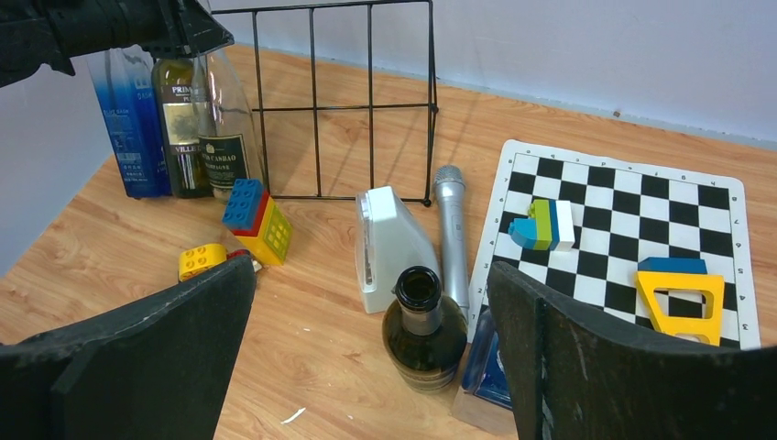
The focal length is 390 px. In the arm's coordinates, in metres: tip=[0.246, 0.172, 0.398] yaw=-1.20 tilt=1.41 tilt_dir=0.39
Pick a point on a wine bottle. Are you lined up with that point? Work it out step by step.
Wine bottle: at (424, 323)
Where the gripper would land if lowered vertically: (408, 364)
Gap right in the image ~ 0.016 m
Gap up in the image ~ 0.014 m
Image right, in the arm's axes = (cos(yaw), sin(yaw)) = (cos(-1.20), sin(-1.20)) = (0.362, -0.932)
Image up, in the arm's axes = (-sin(yaw), cos(yaw)) = (0.932, 0.362)
Move = gap right * image right + gap up * image up = 0.016 * (0.362, -0.932) + 0.014 * (0.932, 0.362) = (0.019, -0.010) m
New position = tip + move = (0.246, 0.172) + (0.019, -0.010) = (0.265, 0.162) m
Length of the move = sqrt(0.019**2 + (-0.010)**2) = 0.021 m
Lined up (within 0.02 m)? 0.021 >= 0.02, so no
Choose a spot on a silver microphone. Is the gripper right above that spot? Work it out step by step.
Silver microphone: at (449, 182)
Where the gripper would land if lowered vertically: (408, 364)
Gap right in the image ~ 0.056 m
Gap up in the image ~ 0.274 m
Image right, in the arm's axes = (cos(yaw), sin(yaw)) = (cos(-1.20), sin(-1.20)) = (0.362, -0.932)
Image up, in the arm's axes = (-sin(yaw), cos(yaw)) = (0.932, 0.362)
Move = gap right * image right + gap up * image up = 0.056 * (0.362, -0.932) + 0.274 * (0.932, 0.362) = (0.276, 0.047) m
New position = tip + move = (0.246, 0.172) + (0.276, 0.047) = (0.522, 0.219) m
Length of the move = sqrt(0.276**2 + 0.047**2) = 0.280 m
Lined up (within 0.02 m)? 0.280 >= 0.02, so no
